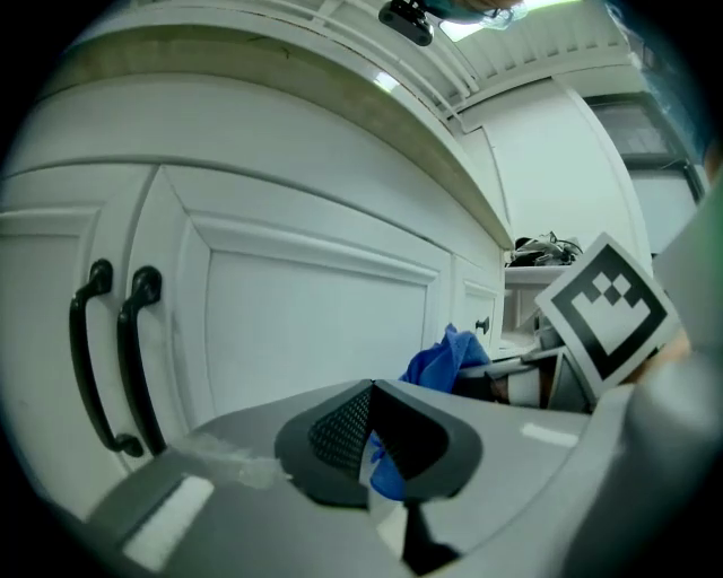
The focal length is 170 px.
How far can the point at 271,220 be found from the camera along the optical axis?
86 millimetres

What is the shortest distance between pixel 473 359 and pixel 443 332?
7.0 centimetres

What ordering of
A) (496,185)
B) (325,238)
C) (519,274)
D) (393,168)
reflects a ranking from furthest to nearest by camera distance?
(496,185)
(519,274)
(393,168)
(325,238)

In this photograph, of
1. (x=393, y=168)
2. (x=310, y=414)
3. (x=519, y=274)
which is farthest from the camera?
(x=519, y=274)

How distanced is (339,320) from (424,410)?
0.077 metres

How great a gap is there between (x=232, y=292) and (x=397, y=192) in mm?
154

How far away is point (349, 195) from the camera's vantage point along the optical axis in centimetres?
11.6

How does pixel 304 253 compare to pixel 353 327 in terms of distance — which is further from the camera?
pixel 353 327

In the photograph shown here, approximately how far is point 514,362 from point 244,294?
17.1cm

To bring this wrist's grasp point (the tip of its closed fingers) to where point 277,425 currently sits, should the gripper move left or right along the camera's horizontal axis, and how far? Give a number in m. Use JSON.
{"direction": "left", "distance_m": 0.044}

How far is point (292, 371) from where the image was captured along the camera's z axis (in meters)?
0.098

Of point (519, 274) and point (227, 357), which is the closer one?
point (227, 357)

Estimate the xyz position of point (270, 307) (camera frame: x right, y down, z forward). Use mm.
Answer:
(-56, 9, 91)

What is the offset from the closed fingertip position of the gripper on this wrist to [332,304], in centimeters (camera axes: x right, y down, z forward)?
(-3.1, -4.5, 0.5)

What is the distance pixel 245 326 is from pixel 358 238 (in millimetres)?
93

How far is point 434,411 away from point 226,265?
0.418ft

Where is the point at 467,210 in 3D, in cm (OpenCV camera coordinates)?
(16.7, -13.7, 24.3)

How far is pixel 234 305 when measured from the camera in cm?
7.9

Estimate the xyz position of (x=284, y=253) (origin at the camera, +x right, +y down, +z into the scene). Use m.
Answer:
(-0.048, -0.023, 0.093)

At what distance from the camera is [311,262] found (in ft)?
0.340

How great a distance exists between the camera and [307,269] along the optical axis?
0.342 feet

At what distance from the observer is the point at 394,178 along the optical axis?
0.144 m

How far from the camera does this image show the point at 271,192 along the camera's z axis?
85 millimetres

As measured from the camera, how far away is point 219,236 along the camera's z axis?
0.233 feet

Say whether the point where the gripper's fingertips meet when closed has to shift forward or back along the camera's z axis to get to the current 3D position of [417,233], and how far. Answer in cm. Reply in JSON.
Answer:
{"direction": "forward", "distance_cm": 5.2}

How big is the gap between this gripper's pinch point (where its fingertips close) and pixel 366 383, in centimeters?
1.4

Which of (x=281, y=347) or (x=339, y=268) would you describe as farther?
(x=339, y=268)
